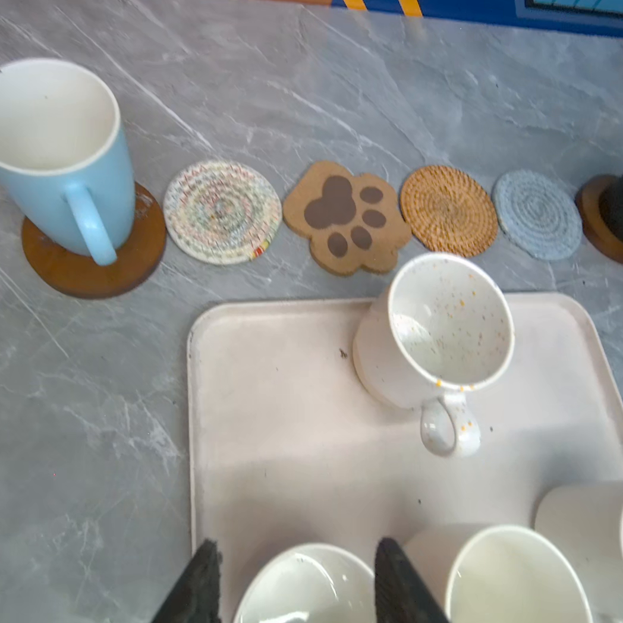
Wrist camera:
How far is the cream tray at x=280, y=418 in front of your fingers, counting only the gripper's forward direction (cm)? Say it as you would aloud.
Nineteen centimetres

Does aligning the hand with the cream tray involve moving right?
No

